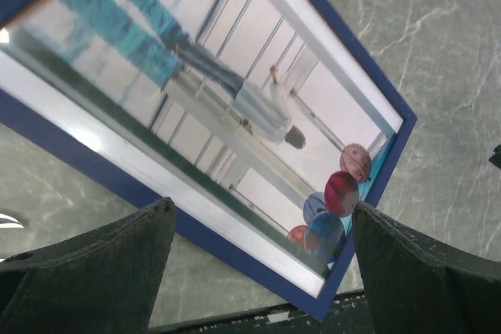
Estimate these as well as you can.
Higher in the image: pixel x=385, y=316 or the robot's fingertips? The robot's fingertips are higher in the image.
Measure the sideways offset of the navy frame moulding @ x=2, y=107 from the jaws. Roughly 19.9 cm left.
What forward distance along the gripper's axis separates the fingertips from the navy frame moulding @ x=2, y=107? That'd be 9.3 cm.
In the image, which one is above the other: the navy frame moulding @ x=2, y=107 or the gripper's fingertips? The navy frame moulding @ x=2, y=107 appears above the gripper's fingertips in the image.
